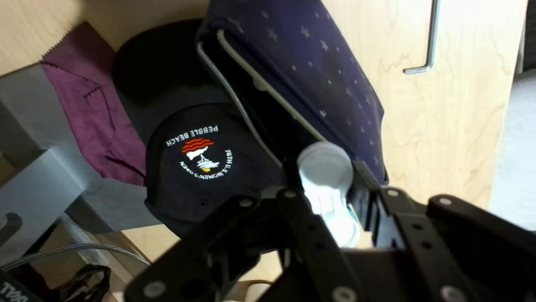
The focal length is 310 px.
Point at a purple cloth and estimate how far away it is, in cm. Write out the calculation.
Location: (77, 62)
Edges: (67, 34), (134, 184)
Apparent size = √((134 - 67)² + (184 - 34)²) = 164 px
Actual size ≈ 16.9 cm
Depth = focal length · actual size / apparent size = 310 · 16.9 / 164 = 31.9 cm
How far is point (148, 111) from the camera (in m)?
0.298
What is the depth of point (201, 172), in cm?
28.9
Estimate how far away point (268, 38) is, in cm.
15.6
